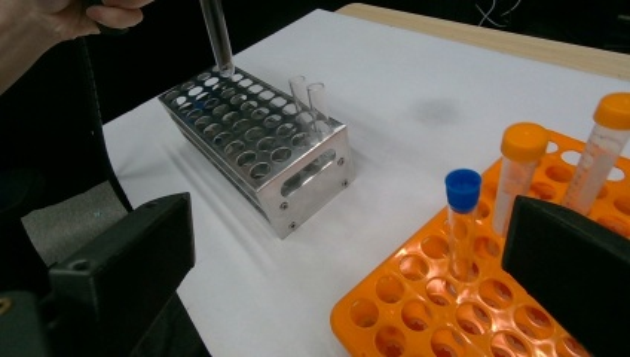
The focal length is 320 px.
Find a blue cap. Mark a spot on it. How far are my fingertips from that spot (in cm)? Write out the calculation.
Where the fingertips would meet: pixel (340, 197), depth: about 11.2 cm
Blue cap: pixel (462, 180), depth: about 15.9 cm
Ahead = object depth - fingertip depth = 15.9 - 11.2 = 4.7 cm
Right of the fingertips: about 6.4 cm
Down from the fingertips: about -0.5 cm
Distance = sqrt(ahead^2 + right^2 + down^2) = sqrt(4.7^2 + 6.4^2 + (-0.5)^2) = 8.0 cm
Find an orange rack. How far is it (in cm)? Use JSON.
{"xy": [412, 313], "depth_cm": 19.9}
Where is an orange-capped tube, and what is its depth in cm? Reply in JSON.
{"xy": [526, 136], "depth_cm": 16.4}
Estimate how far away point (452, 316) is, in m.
0.19
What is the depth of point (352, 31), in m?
0.58
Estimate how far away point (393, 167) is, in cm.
34.5
